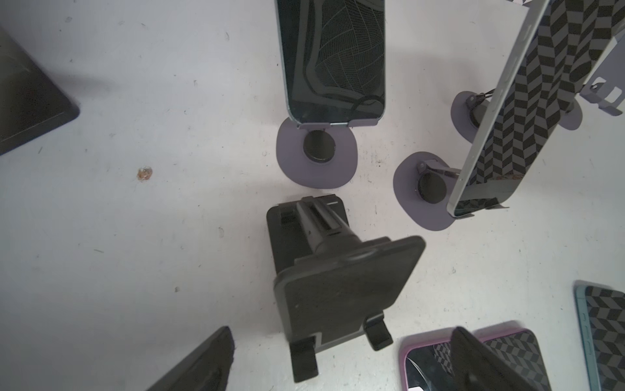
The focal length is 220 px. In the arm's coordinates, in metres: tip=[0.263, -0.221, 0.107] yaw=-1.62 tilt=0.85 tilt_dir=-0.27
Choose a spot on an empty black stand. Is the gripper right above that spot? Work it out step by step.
Empty black stand: at (341, 291)
Where the gripper would land: (320, 329)
Gap right in the image ≈ 0.005 m
Gap up in the image ≈ 0.018 m
Image right, in the arm's axes = (cos(yaw), sin(yaw)) = (cos(-1.62), sin(-1.62)) = (-0.049, -0.999)
Image up, in the arm's axes = (-sin(yaw), cos(yaw)) = (0.999, -0.049)
Move = gap right × image right + gap up × image up = 0.005 × (-0.049, -0.999) + 0.018 × (0.999, -0.049) = (0.018, -0.006) m
Goal = tip + move = (0.263, -0.221) + (0.018, -0.006) = (0.281, -0.227) m
Distance to move = √(0.018² + (-0.006)²) = 0.019 m
Lined up (within 0.02 m)? 0.019 < 0.02, so yes
